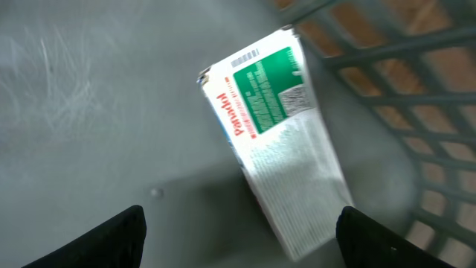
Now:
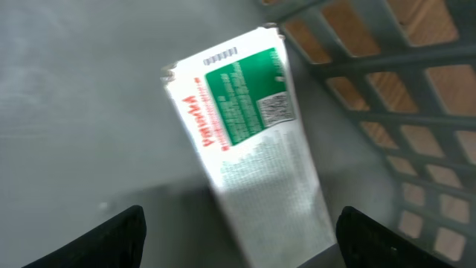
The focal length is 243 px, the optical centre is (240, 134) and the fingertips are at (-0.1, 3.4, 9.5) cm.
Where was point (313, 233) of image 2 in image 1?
[336, 210]
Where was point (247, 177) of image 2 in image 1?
[272, 160]
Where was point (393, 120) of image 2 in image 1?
[403, 102]
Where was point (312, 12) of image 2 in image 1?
[322, 12]
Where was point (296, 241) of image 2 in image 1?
[321, 218]
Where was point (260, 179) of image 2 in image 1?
[285, 162]
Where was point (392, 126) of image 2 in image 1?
[403, 107]
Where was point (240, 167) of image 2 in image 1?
[266, 152]
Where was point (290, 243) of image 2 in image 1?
[316, 220]
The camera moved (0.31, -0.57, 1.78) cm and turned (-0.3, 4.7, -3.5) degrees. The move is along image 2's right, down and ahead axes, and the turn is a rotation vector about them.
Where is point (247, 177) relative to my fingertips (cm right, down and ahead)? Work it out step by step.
Match in image 1: (272, 160)
Lens distortion: small
Without the rotation = (272, 160) rotated by (0.3, -4.7, 3.5) degrees = (250, 160)
Disparity in y = 160 - 177 = -17 px
Pixels from centre = 160 - 134 = 26 px
Depth = (focal length * move down - pixels from centre * move ahead) / disparity = (243 * (-0.57) - 26 * 1.78) / (-17) = (-138.51 - 46.28) / (-17) = -184.79 / (-17) = 10.9 cm
Right of the camera = (x - centre x) * depth / focal length = (247 - 240) * 10.9 / 243 = 0.3 cm
Down from the camera = (y - centre y) * depth / focal length = (177 - 134) * 10.9 / 243 = 1.9 cm
From the fingertips = (right, down, depth) - fingertips = (0.3, 1.9, 10.9) - (-0.1, 3.4, 9.5) = (0.4, -1.5, 1.4) cm
Between the fingers? no
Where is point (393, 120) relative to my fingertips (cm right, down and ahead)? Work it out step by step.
Match in image 1: (403, 102)
Lens distortion: small
Without the rotation = (403, 102) rotated by (0.3, -4.7, 3.5) degrees = (377, 111)
Disparity in x = 377 - 393 = -16 px
Pixels from centre = 377 - 240 = 137 px
Depth = (focal length * move right - pixels from centre * move ahead) / disparity = (243 * 0.31 - 137 * 1.78) / (-16) = (75.33 - 243.86) / (-16) = -168.53 / (-16) = 10.5 cm
Right of the camera = (x - centre x) * depth / focal length = (393 - 240) * 10.5 / 243 = 6.6 cm
Down from the camera = (y - centre y) * depth / focal length = (120 - 134) * 10.5 / 243 = -0.6 cm
From the fingertips = (right, down, depth) - fingertips = (6.6, -0.6, 10.5) - (-0.1, 3.4, 9.5) = (6.7, -4.0, 1.0) cm
Between the fingers? no
